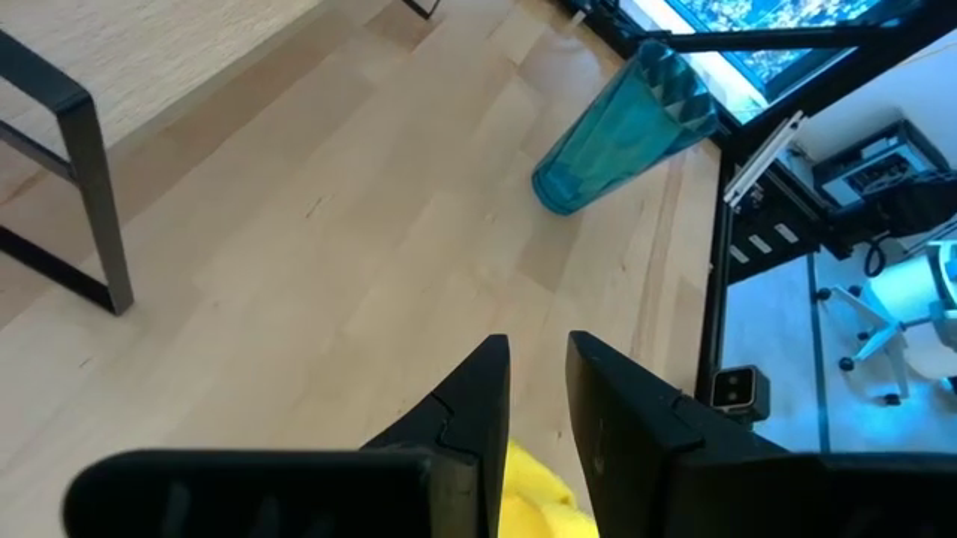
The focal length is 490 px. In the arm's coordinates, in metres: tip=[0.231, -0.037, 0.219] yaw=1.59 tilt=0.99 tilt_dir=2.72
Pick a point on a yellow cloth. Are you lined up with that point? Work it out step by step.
Yellow cloth: pixel (540, 510)
Spot straight below the gripper: (282, 469)
Offset right in the image ≈ 0.163 m
Offset up in the image ≈ -0.018 m
Image right, in the arm's axes = (cos(yaw), sin(yaw)) = (cos(1.59), sin(1.59)) = (-0.019, 1.000)
Image up, in the arm's axes = (-sin(yaw), cos(yaw)) = (-1.000, -0.019)
Move = offset right × image right + offset up × image up = 0.163 × (-0.019, 1.000) + (-0.018) × (-1.000, -0.019) = (0.015, 0.163) m
Target = tip + move = (0.231, -0.037) + (0.015, 0.163) = (0.246, 0.126) m
Distance to move = √(0.015² + 0.163²) = 0.164 m
Lined up (within 0.02 m)? 0.164 ≥ 0.02, so no
